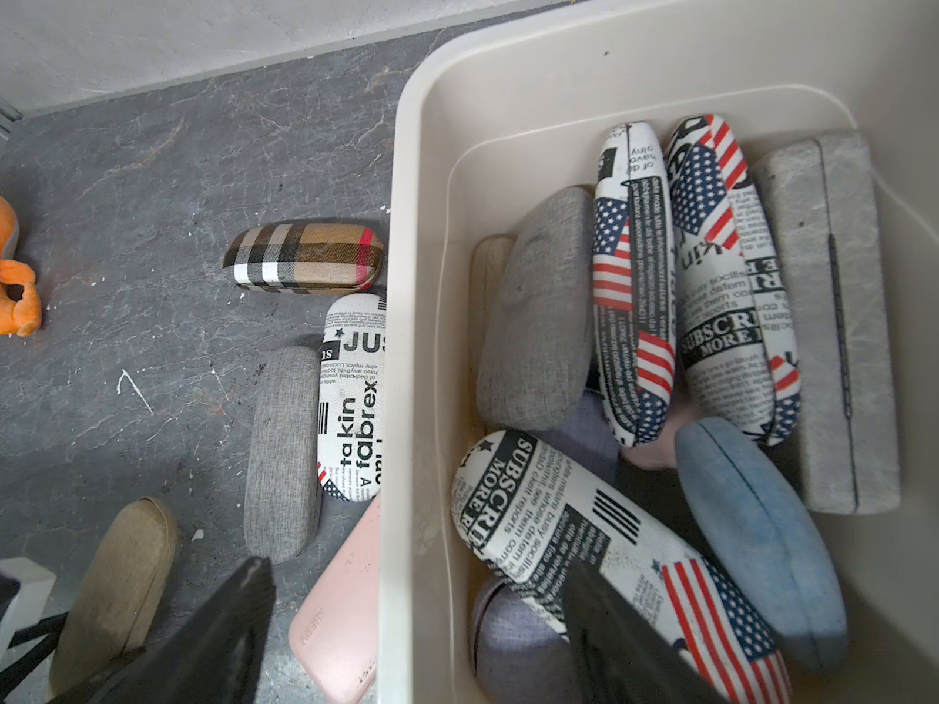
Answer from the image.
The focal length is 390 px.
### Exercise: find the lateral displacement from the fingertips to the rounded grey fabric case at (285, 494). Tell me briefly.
Probably 10.8 centimeters left.

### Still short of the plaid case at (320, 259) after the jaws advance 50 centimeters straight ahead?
No.

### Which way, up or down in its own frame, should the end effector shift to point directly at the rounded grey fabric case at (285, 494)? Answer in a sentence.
The gripper should go down.

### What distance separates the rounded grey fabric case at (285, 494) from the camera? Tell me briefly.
30.7 centimeters.

